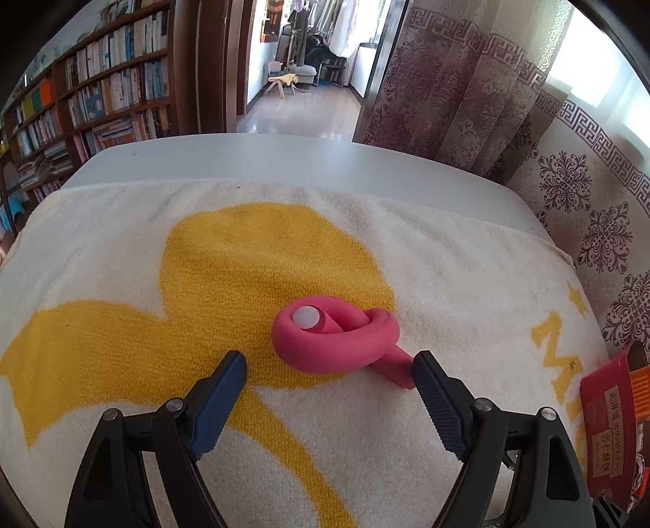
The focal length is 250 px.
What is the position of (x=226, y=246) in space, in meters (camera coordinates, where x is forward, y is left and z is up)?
(0.154, 0.068, 0.026)

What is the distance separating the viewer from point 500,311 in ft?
0.540

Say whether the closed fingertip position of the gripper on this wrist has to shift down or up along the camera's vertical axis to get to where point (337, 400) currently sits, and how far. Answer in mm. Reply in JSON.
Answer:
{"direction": "down", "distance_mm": 22}

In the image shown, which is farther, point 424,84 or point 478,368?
point 424,84

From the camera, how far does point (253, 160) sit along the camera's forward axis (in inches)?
9.34

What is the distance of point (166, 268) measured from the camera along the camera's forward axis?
13.9 centimetres

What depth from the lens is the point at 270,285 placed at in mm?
144

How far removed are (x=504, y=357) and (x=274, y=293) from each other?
0.537 ft

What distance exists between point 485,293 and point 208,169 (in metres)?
0.284

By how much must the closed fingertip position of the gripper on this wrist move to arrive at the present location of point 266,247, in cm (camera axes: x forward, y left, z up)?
(3.1, 4.1, 6.0)

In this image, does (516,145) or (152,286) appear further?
(516,145)

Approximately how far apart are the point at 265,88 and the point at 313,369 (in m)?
3.528

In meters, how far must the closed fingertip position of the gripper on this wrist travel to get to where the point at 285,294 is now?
0.040

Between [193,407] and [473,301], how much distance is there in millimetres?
185

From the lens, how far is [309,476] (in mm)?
90

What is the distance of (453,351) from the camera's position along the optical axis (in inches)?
5.46

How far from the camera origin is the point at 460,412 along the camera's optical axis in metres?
0.068

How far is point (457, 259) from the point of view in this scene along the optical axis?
0.621 feet

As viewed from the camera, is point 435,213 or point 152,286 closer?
point 152,286

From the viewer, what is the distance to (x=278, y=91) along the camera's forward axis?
2443mm

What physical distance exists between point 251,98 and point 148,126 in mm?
1752

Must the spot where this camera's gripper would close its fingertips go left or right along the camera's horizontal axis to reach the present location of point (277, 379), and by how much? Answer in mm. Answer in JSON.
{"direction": "left", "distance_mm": 25}

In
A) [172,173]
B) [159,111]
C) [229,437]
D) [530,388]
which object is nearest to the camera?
[229,437]

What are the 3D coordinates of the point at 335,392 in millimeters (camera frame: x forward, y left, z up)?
(116, -3, -53)

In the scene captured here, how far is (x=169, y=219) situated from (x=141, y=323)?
0.090 meters

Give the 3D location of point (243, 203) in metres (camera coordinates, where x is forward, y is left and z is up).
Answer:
(0.185, 0.068, 0.066)

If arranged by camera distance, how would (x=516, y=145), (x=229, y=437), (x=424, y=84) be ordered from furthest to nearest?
(x=516, y=145) > (x=424, y=84) > (x=229, y=437)
